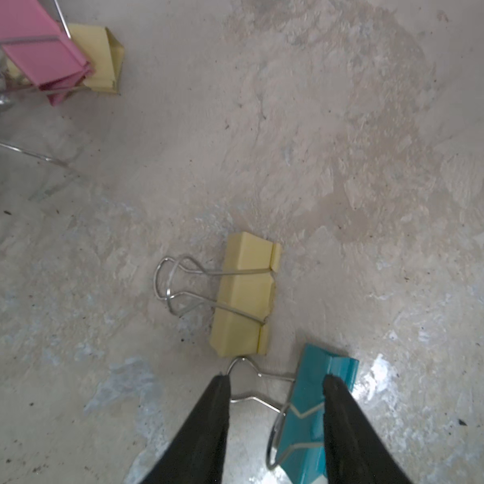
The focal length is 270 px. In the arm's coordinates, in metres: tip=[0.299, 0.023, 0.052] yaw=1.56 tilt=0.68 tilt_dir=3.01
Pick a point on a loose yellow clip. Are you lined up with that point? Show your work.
Loose yellow clip: pixel (246, 302)
Spot straight below the gripper: (270, 367)
Offset right in the image ≈ -0.012 m
Offset up in the image ≈ 0.030 m
Image right, in the arm's axes = (cos(yaw), sin(yaw)) = (cos(1.56), sin(1.56)) = (0.011, 1.000)
Image up, in the arm's axes = (-sin(yaw), cos(yaw)) = (-1.000, 0.011)
Move = offset right × image right + offset up × image up = -0.012 × (0.011, 1.000) + 0.030 × (-1.000, 0.011) = (-0.030, -0.012) m
Goal = tip + move = (0.299, 0.023) + (-0.030, -0.012) = (0.269, 0.011) m
Length of the move = √((-0.030)² + (-0.012)²) = 0.032 m
Lined up (within 0.02 m)? 0.032 ≥ 0.02, so no
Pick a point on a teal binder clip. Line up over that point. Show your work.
Teal binder clip: pixel (313, 402)
Spot straight below the gripper: (270, 367)
Offset right in the image ≈ 0.019 m
Offset up in the image ≈ -0.011 m
Image right, in the arm's axes = (cos(yaw), sin(yaw)) = (cos(1.56), sin(1.56)) = (0.011, 1.000)
Image up, in the arm's axes = (-sin(yaw), cos(yaw)) = (-1.000, 0.011)
Move = offset right × image right + offset up × image up = 0.019 × (0.011, 1.000) + (-0.011) × (-1.000, 0.011) = (0.011, 0.019) m
Goal = tip + move = (0.299, 0.023) + (0.011, 0.019) = (0.310, 0.042) m
Length of the move = √(0.011² + 0.019²) = 0.022 m
Lined up before moving (within 0.02 m)? 0.022 ≥ 0.02, so no
